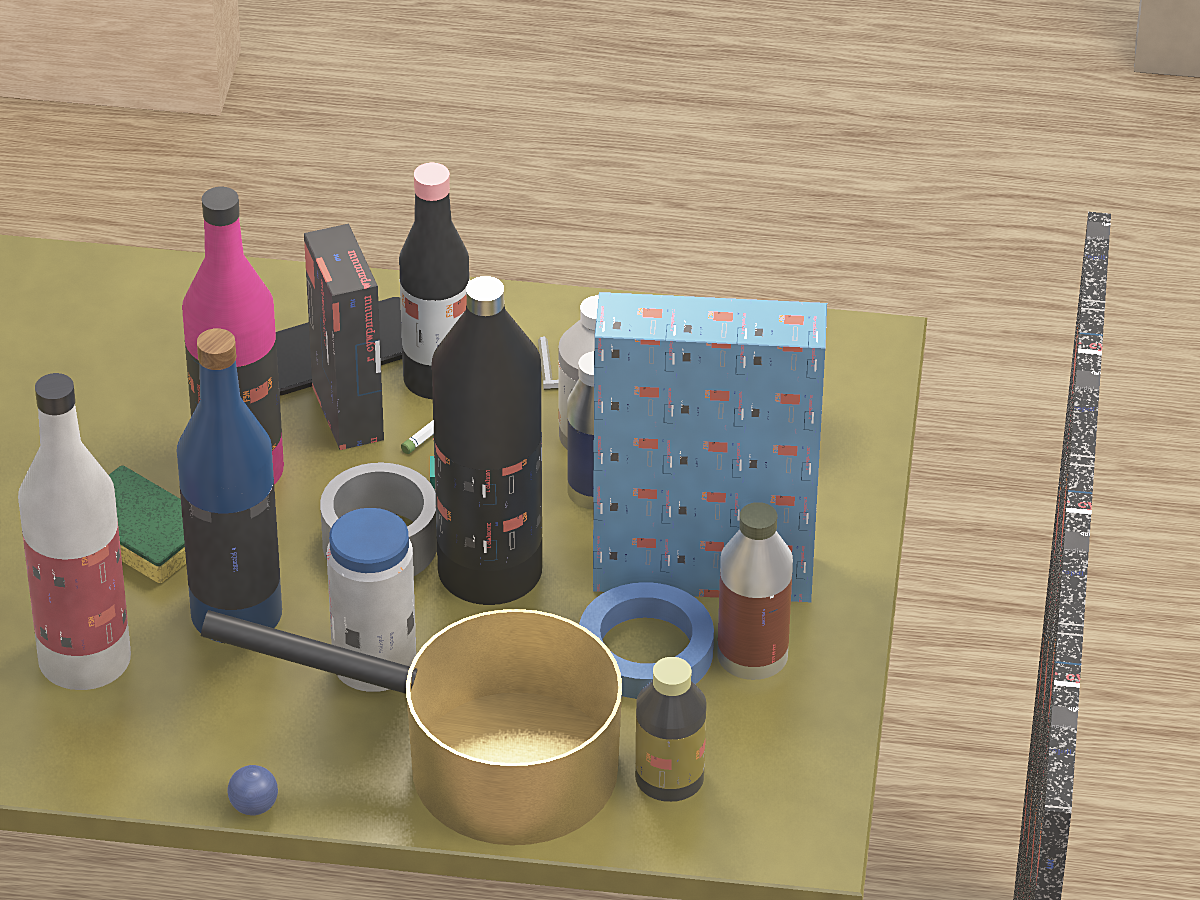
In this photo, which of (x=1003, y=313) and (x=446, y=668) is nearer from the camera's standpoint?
(x=446, y=668)

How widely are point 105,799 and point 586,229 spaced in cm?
185.7

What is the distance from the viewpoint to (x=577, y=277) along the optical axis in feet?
16.603

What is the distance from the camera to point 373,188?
517.9 centimetres

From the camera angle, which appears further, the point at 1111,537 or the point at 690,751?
the point at 1111,537

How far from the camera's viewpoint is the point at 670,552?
11.561 ft

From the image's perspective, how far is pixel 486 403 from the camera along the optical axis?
3.393m

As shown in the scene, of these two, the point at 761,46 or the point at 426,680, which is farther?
the point at 761,46

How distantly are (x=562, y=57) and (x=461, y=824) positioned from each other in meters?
2.162

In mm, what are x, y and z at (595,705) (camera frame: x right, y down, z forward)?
(-4, 206, 3435)

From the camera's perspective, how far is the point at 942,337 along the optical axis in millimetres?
4986

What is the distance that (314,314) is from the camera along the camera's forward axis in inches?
143.98

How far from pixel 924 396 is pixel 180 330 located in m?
1.342

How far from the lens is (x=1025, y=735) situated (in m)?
4.525

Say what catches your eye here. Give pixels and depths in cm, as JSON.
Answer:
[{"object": "bottle", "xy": [755, 597], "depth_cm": 342.3}, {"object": "ball", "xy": [252, 790], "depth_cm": 335.1}]

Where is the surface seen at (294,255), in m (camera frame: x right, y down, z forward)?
(-0.364, -0.232, 5.087)

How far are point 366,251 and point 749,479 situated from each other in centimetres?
170.1

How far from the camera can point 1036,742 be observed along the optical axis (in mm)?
3845
